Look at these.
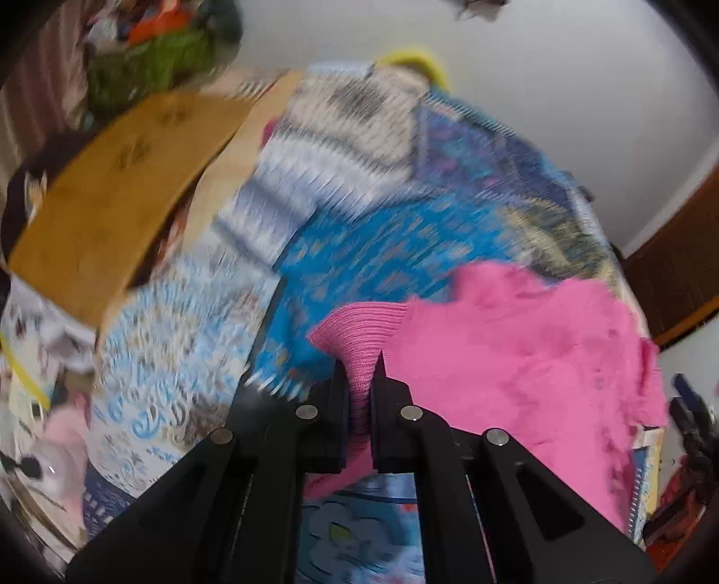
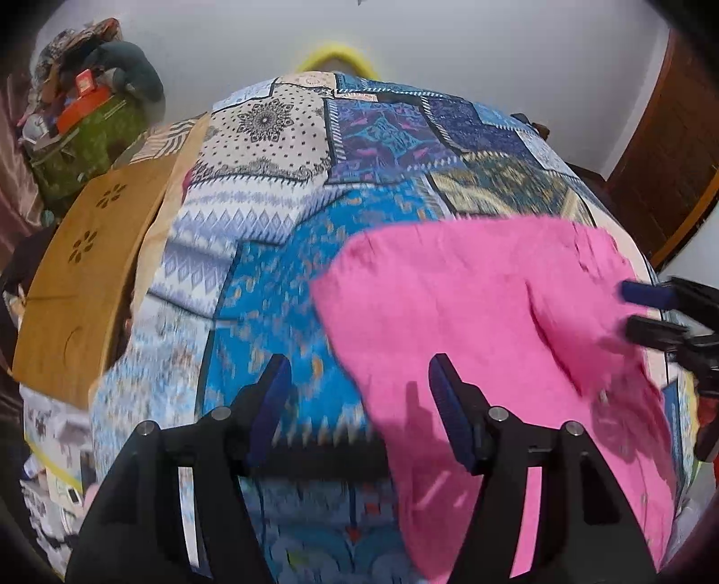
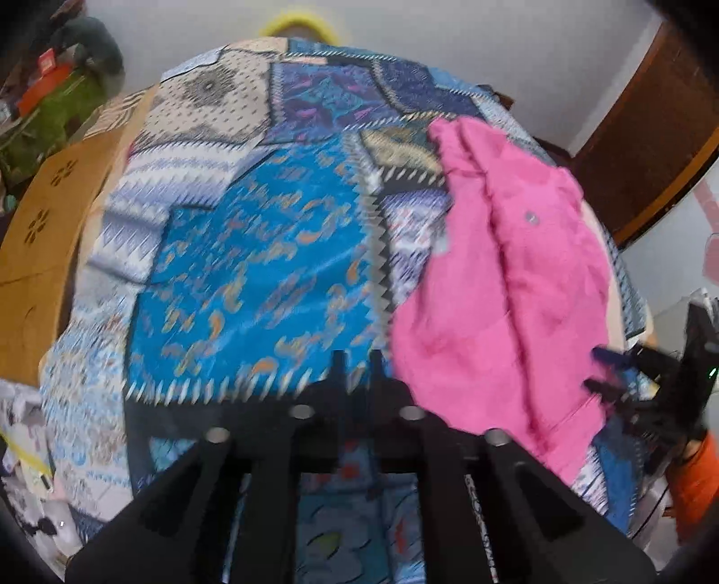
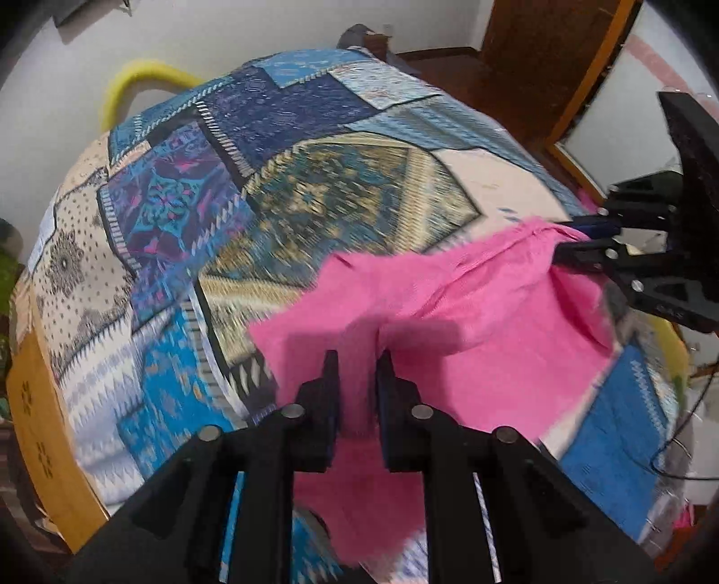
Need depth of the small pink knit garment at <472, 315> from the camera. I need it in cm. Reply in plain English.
Estimated at 13.4 centimetres.
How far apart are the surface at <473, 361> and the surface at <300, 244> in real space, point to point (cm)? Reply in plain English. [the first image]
About 22.4 centimetres, straight-line.
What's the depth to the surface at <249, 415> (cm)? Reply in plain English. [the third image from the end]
Somewhere near 7.3 centimetres.
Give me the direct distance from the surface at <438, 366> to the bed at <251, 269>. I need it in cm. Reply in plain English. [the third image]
I get 12.5 centimetres.
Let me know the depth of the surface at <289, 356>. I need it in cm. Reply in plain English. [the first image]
Somewhere near 17.9 centimetres.
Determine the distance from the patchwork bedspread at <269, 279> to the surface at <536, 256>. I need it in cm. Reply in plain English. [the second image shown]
Approximately 27.3 centimetres.
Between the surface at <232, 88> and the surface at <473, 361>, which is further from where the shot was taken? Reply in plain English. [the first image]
It's the surface at <232, 88>.
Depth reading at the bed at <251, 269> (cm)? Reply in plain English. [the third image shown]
Close to 16.3 centimetres.
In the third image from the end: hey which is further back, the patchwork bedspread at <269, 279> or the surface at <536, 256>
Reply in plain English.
The patchwork bedspread at <269, 279>, by depth.
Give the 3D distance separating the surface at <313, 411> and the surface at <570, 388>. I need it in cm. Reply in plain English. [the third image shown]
roughly 21.2 centimetres
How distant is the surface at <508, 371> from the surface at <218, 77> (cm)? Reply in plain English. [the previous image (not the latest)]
Straight line: 55.7 centimetres.
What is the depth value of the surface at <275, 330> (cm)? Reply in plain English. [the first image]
Estimated at 19.4 centimetres.
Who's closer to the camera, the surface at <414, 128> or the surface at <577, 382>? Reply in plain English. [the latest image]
Pretty sure it's the surface at <577, 382>.
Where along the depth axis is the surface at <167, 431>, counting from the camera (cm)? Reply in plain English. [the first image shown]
Roughly 13.3 centimetres.
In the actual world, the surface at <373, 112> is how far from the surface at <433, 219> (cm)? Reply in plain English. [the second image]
roughly 33.3 centimetres
